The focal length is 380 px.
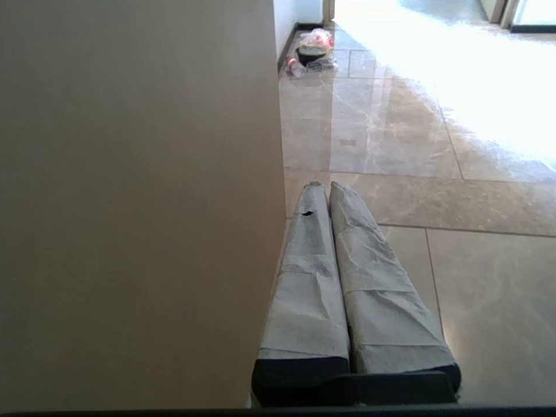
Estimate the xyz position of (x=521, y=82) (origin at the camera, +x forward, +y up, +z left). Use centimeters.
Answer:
(176.4, 60.6, -117.1)

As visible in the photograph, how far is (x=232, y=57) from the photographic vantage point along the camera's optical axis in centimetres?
51.4

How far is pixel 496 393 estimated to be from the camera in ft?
2.329

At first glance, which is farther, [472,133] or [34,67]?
[472,133]

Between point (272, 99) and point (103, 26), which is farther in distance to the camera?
point (272, 99)

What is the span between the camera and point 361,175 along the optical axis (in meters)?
1.267

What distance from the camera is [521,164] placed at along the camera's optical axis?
126.5 cm

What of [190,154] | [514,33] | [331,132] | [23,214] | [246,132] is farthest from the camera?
[514,33]

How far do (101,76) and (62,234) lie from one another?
0.329 feet

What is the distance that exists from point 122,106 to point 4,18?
0.094 m

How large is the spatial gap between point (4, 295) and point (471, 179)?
1298 millimetres

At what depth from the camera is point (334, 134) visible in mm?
1474

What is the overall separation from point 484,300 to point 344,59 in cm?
160.9

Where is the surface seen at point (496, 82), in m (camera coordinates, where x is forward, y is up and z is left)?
(1.776, 0.608, -1.052)

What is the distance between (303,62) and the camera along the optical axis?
1.975 m

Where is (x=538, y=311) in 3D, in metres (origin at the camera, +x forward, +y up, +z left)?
(0.838, -0.239, -0.601)

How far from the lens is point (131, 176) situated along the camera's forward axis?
28.1 cm

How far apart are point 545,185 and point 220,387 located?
1191 millimetres

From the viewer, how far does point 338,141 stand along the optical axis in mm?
1435

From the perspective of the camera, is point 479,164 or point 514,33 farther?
point 514,33

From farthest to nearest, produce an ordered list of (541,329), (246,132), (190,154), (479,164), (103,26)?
(479,164) → (541,329) → (246,132) → (190,154) → (103,26)

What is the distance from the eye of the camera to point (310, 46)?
6.607 feet

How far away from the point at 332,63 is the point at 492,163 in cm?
103.7
